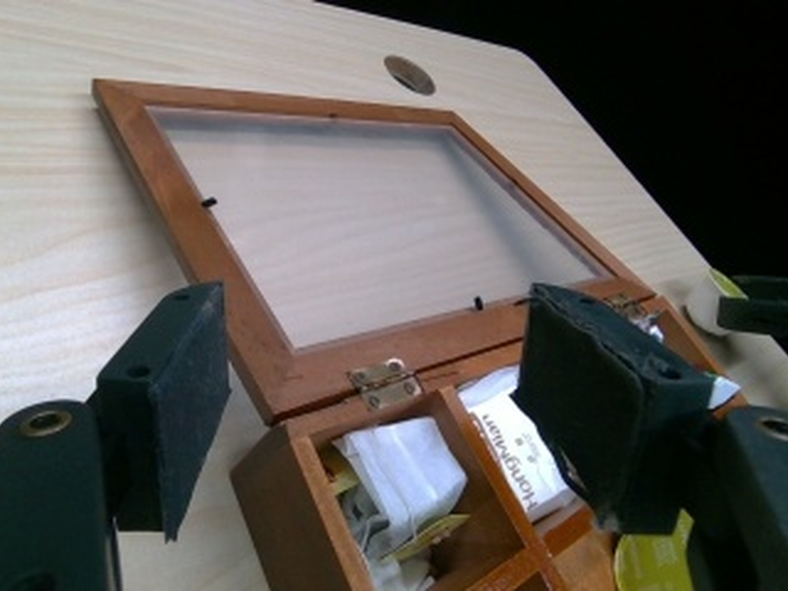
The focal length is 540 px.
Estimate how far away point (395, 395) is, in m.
0.18
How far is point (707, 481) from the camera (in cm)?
6.5
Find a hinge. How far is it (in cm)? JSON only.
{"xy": [385, 382], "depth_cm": 18.0}
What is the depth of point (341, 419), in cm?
16.3
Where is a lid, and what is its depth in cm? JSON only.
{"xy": [377, 237], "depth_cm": 30.4}
